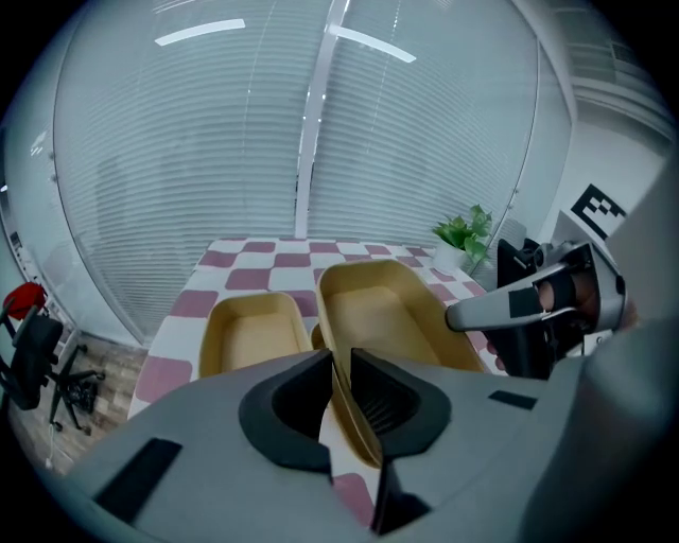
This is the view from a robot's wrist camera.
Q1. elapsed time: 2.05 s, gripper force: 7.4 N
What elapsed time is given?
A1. The elapsed time given is 2.05 s.

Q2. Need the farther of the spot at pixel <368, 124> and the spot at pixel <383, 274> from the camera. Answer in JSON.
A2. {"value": "spot at pixel <368, 124>"}

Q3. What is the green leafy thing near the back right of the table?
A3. It is a plant in a white pot.

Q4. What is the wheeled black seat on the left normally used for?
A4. Sitting on

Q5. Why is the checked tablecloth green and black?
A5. The tablecloth isn't green and black; its checks are a dusty pink or mauve and white.

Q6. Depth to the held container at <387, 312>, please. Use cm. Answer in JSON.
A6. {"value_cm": 16}

